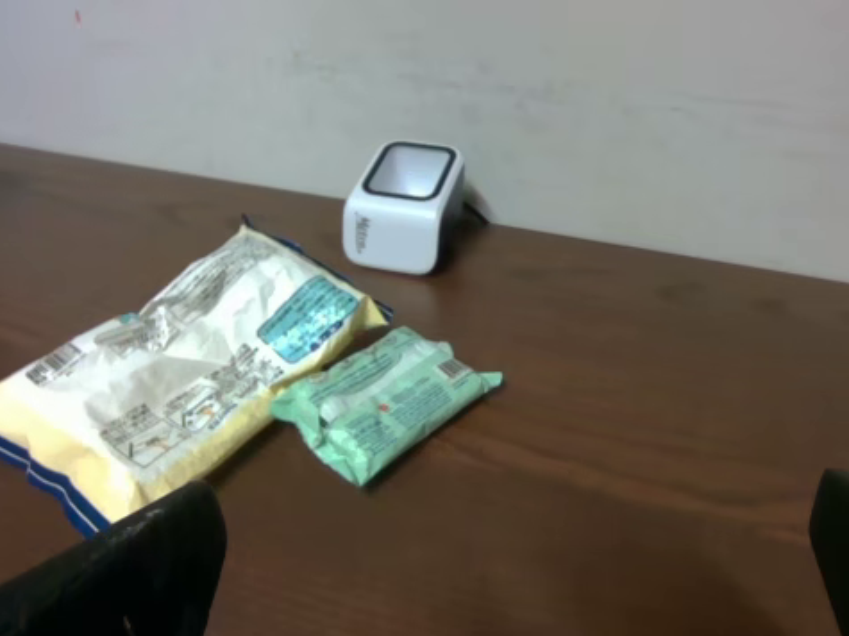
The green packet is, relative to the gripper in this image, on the left.
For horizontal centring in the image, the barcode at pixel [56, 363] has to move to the right.
